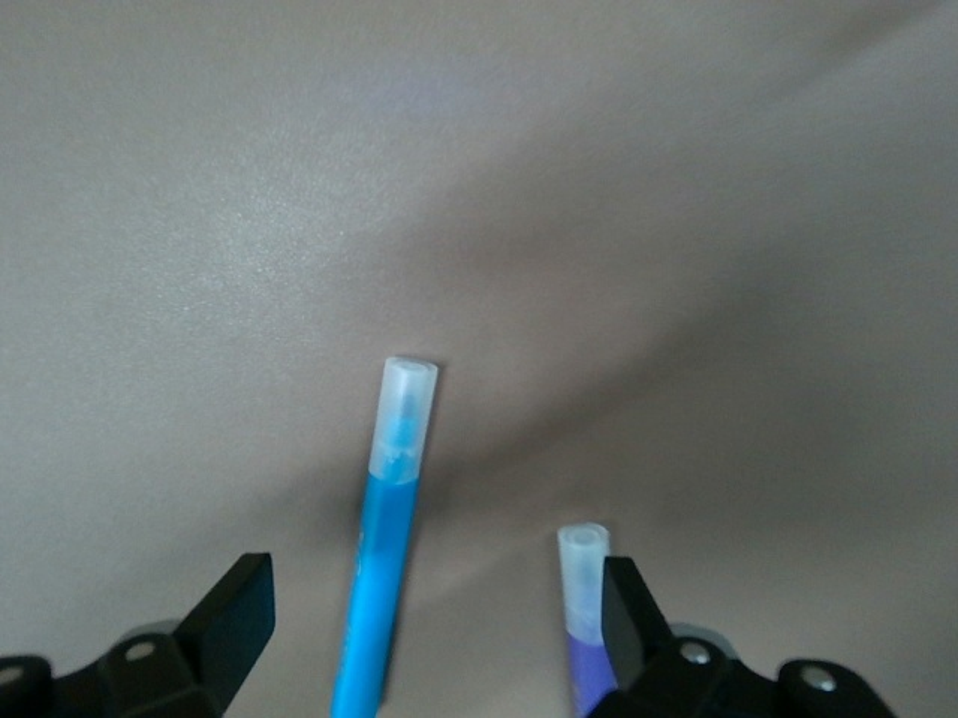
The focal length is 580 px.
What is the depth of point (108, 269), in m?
0.170
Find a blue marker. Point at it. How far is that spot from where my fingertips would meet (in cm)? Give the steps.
Where the fingertips would meet: at (444, 572), depth ≈ 16.4 cm
Blue marker: at (407, 389), depth ≈ 17.0 cm
Forward = object depth - fingertip depth = 17.0 - 16.4 = 0.6 cm
Right of the fingertips ≈ -1.1 cm
Down from the fingertips ≈ -5.1 cm
Distance = √(forward² + right² + down²) = √(0.6² + (-1.1)² + (-5.1)²) = 5.3 cm
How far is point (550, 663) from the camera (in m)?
0.199
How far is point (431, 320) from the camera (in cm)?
17.4
